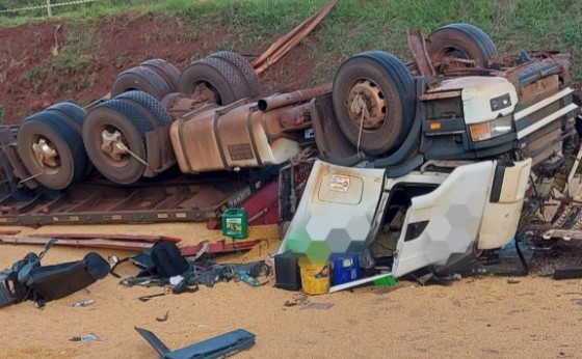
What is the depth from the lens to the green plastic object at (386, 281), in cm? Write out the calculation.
Opposite edges: (373, 281), (397, 282)
Real size parallel to the image plane ≈ 17.8 cm
Apparent size = √((397 - 373)² + (282 - 281)²) = 24 px
Focal length ≈ 840 px
Distance from the camera = focal length · real size / apparent size = 840 · 17.8 / 24 = 623.0 cm
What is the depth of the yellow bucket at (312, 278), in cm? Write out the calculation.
Opposite edges: (308, 257), (308, 295)
Real size parallel to the image plane ≈ 28.2 cm
Apparent size = 295 - 257 = 38 px
Distance from the camera = focal length · real size / apparent size = 840 · 28.2 / 38 = 623.4 cm
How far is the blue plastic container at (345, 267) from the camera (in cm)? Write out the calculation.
Opposite edges: (343, 253), (343, 284)
Real size parallel to the image plane ≈ 23.4 cm
Apparent size = 284 - 253 = 31 px
Distance from the camera = focal length · real size / apparent size = 840 · 23.4 / 31 = 634.1 cm
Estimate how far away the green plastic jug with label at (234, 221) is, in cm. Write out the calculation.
Opposite edges: (234, 207), (234, 239)
Real size parallel to the image plane ≈ 29.8 cm
Apparent size = 239 - 207 = 32 px
Distance from the camera = focal length · real size / apparent size = 840 · 29.8 / 32 = 782.2 cm
